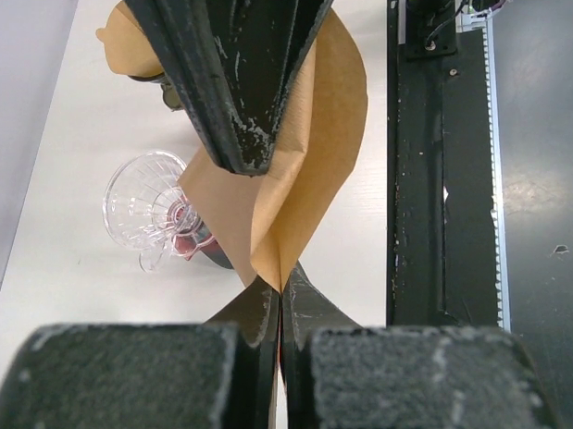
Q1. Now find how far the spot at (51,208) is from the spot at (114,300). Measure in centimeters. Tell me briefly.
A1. ~25.2 cm

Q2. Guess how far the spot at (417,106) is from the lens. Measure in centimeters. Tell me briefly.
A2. Looks like 51.9 cm.

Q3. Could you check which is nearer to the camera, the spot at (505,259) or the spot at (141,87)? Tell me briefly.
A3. The spot at (505,259) sits closer.

